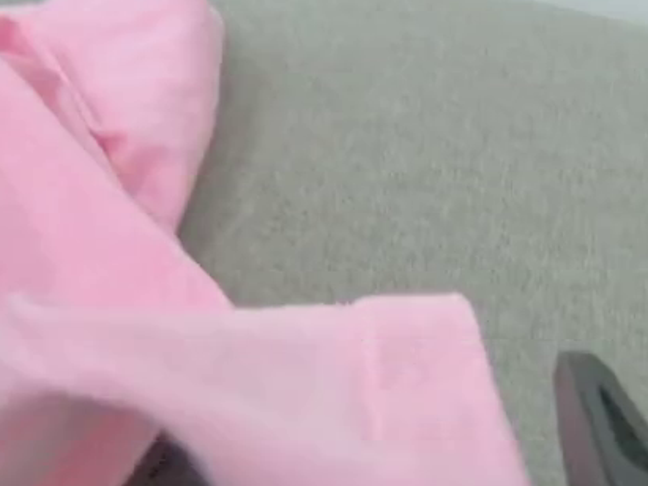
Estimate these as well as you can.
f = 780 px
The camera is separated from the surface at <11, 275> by 19.2 cm.
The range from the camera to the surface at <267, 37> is 35.7 cm.
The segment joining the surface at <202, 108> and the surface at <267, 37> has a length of 10.6 cm.
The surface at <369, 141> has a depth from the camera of 30.3 cm.
